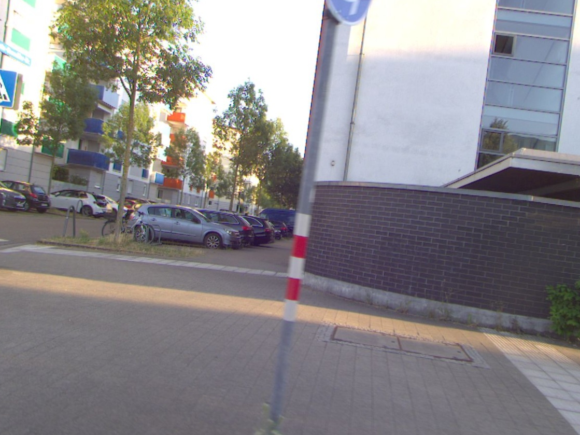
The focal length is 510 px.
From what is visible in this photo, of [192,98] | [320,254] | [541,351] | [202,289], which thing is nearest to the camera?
[541,351]

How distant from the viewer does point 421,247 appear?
808 cm

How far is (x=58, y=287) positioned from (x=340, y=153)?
9367mm

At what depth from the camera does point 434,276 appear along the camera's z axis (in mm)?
7935

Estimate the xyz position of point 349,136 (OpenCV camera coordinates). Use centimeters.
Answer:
(176, -231, 1520)

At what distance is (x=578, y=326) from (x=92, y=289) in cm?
728

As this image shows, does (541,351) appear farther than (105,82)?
No

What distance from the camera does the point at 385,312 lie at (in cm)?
813

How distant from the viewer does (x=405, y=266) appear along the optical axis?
8.22 metres

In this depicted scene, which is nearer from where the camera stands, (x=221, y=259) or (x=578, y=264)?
(x=578, y=264)

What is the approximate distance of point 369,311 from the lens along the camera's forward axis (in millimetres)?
8068

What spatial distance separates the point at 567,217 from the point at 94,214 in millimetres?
29315

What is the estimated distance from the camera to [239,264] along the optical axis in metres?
13.6

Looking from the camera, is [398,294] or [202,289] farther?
[202,289]

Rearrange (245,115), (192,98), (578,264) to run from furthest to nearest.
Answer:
1. (245,115)
2. (192,98)
3. (578,264)

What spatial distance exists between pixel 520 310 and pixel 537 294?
33 centimetres

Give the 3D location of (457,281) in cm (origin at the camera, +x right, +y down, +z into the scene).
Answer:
(259, 95, 781)

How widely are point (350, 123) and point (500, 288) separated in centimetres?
857

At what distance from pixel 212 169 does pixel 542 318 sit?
2394 inches

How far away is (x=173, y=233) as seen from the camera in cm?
1843

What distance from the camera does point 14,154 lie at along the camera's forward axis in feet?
115

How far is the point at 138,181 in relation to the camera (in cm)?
5649

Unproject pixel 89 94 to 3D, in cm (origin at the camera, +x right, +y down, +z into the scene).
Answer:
(-1186, -701, 3068)
